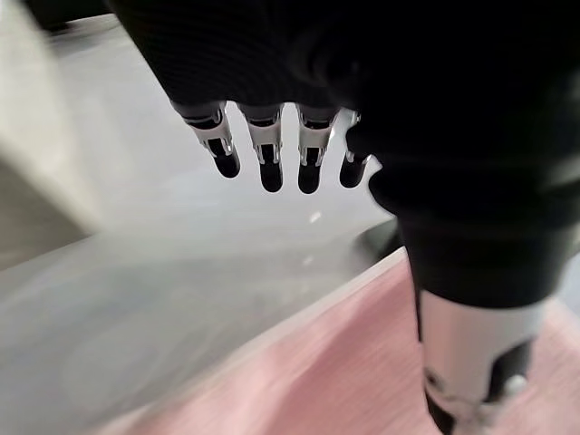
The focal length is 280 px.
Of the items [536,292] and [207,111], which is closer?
[536,292]

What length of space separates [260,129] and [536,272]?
10.6 centimetres

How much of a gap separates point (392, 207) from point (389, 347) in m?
0.18

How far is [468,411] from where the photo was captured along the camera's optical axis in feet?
0.25

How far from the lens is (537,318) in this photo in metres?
0.06

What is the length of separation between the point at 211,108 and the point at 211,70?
33 millimetres

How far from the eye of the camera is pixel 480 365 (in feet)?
0.22

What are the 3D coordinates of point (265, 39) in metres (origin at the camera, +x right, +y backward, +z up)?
(-0.006, -0.054, 0.037)

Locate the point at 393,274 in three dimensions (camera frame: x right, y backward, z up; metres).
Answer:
(0.081, -0.237, -0.034)

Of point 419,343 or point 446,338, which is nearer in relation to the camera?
point 446,338

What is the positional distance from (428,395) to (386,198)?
64 mm

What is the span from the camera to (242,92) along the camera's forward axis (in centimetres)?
7.0

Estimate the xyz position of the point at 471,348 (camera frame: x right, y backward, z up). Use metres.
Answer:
(0.039, -0.064, -0.026)

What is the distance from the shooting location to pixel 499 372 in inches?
2.62

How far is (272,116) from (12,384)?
0.25 meters

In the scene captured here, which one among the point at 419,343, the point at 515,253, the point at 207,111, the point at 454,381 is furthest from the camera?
the point at 419,343

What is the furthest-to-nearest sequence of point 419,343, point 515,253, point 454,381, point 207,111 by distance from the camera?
1. point 419,343
2. point 207,111
3. point 454,381
4. point 515,253

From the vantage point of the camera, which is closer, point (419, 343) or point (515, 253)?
point (515, 253)

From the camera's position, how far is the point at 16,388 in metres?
0.19

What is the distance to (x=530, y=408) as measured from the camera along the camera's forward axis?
0.625ft

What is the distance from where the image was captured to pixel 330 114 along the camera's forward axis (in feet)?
0.34

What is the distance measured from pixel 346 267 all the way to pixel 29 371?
24.1cm

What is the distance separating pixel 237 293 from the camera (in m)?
0.23
